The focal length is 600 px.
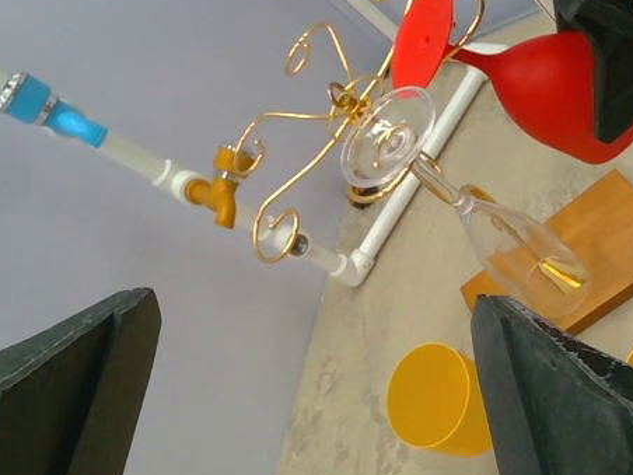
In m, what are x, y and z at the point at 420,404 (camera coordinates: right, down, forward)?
(0.088, 0.139, 0.509)

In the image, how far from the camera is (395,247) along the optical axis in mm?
826

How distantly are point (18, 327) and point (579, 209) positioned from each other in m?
0.598

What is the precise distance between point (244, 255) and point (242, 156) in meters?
0.264

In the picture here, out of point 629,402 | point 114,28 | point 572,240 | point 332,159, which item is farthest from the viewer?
point 332,159

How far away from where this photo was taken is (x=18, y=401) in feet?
0.292

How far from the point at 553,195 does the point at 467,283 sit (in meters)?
0.140

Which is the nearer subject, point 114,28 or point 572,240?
point 572,240

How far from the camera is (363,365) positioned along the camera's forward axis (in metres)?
0.776

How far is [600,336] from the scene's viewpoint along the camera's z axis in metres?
0.561

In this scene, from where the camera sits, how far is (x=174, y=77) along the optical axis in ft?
2.590

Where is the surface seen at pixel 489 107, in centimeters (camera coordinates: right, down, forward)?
(23.8, -17.9, 80.8)

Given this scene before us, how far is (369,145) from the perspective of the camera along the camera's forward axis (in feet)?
1.187

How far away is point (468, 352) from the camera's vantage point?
0.665m

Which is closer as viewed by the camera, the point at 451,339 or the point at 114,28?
the point at 451,339

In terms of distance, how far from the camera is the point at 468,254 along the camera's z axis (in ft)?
2.376

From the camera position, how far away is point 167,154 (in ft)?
2.537

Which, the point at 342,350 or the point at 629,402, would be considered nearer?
the point at 629,402

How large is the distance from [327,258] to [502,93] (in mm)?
434

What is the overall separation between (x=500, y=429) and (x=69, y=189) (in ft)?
2.160

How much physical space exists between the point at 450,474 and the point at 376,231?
335mm

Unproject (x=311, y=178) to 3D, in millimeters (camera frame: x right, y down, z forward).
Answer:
(-7, -91, 926)

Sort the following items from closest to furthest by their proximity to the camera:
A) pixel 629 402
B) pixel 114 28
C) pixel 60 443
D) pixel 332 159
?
pixel 629 402 < pixel 60 443 < pixel 114 28 < pixel 332 159
